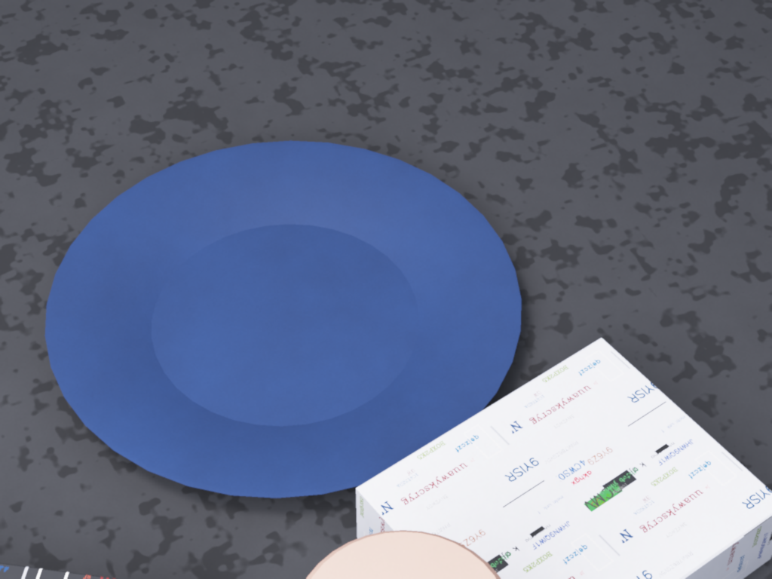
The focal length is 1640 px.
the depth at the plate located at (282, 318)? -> 0.714 m
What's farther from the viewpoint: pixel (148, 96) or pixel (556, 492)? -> pixel (148, 96)
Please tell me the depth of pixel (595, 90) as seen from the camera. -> 0.821 m
